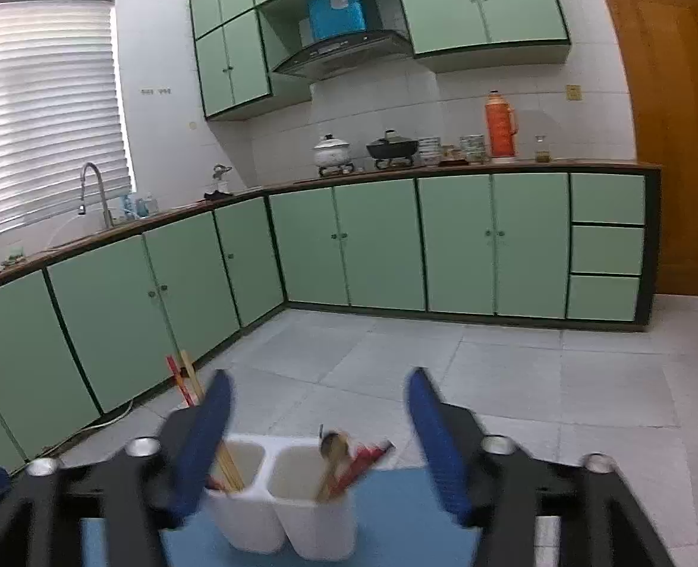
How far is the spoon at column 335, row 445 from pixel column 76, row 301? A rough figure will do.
Around 136 cm.
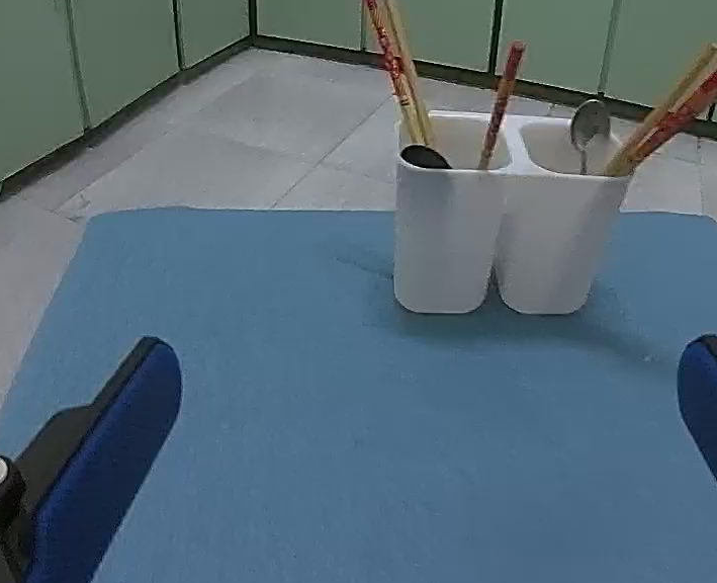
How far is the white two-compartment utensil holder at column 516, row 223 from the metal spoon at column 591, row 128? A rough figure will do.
Around 9 cm.
